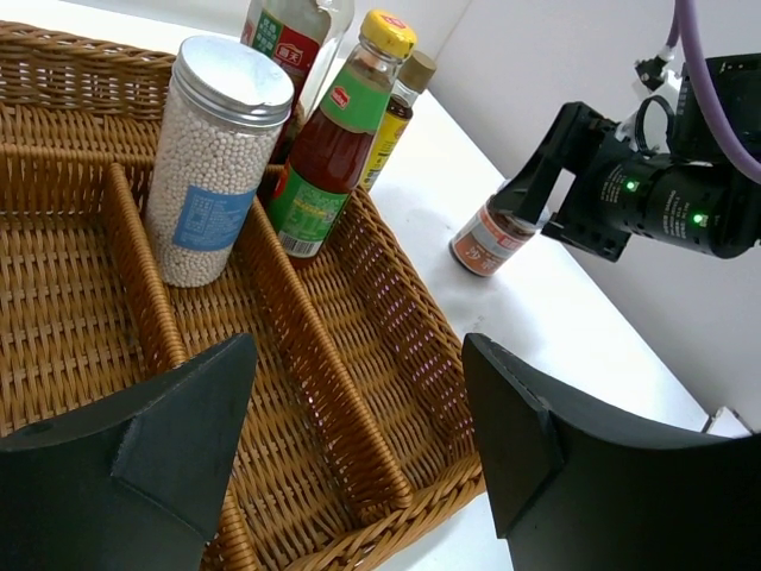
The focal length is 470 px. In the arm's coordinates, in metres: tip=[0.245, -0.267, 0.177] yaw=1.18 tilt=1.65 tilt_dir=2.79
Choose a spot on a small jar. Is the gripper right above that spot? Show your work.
Small jar: pixel (231, 95)
Spot straight below the gripper: (223, 502)
Offset right in the picture ≈ -0.067 m
Offset up in the picture ≈ 0.125 m
Picture right, in the arm's axes = (cos(yaw), sin(yaw)) = (cos(1.18), sin(1.18)) = (0.381, 0.925)
Picture up, in the arm's axes = (-sin(yaw), cos(yaw)) = (-0.925, 0.381)
Move = offset right × picture right + offset up × picture up = -0.067 × (0.381, 0.925) + 0.125 × (-0.925, 0.381) = (-0.141, -0.014) m
Target = tip + move = (0.245, -0.267) + (-0.141, -0.014) = (0.104, -0.281) m
Distance to move = √((-0.141)² + (-0.014)²) = 0.142 m
Lined up (within 0.02 m)? 0.142 ≥ 0.02, so no
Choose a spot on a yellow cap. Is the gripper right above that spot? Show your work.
Yellow cap: pixel (392, 36)
Spot straight below the gripper: (223, 502)
Offset right in the picture ≈ -0.001 m
Offset up in the picture ≈ 0.192 m
Picture right, in the arm's axes = (cos(yaw), sin(yaw)) = (cos(1.18), sin(1.18)) = (0.381, 0.925)
Picture up, in the arm's axes = (-sin(yaw), cos(yaw)) = (-0.925, 0.381)
Move = offset right × picture right + offset up × picture up = -0.001 × (0.381, 0.925) + 0.192 × (-0.925, 0.381) = (-0.178, 0.072) m
Target = tip + move = (0.245, -0.267) + (-0.178, 0.072) = (0.067, -0.195) m
Distance to move = √((-0.178)² + 0.072²) = 0.192 m
Lined up (within 0.02 m)? 0.192 ≥ 0.02, so no
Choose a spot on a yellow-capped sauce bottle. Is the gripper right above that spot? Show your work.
Yellow-capped sauce bottle: pixel (419, 68)
Spot straight below the gripper: (223, 502)
Offset right in the picture ≈ 0.056 m
Offset up in the picture ≈ 0.325 m
Picture right, in the arm's axes = (cos(yaw), sin(yaw)) = (cos(1.18), sin(1.18)) = (0.381, 0.925)
Picture up, in the arm's axes = (-sin(yaw), cos(yaw)) = (-0.925, 0.381)
Move = offset right × picture right + offset up × picture up = 0.056 × (0.381, 0.925) + 0.325 × (-0.925, 0.381) = (-0.279, 0.176) m
Target = tip + move = (0.245, -0.267) + (-0.279, 0.176) = (-0.034, -0.091) m
Distance to move = √((-0.279)² + 0.176²) = 0.330 m
Lined up (within 0.02 m)? 0.330 ≥ 0.02, so no
